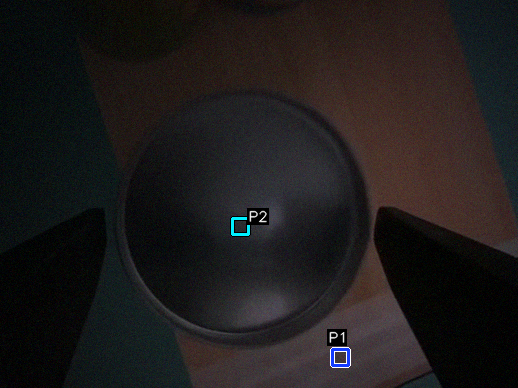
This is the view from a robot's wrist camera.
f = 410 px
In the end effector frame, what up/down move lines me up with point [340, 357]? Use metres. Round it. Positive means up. -0.11
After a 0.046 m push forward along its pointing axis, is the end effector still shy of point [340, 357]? yes
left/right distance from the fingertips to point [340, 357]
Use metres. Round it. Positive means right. +0.06
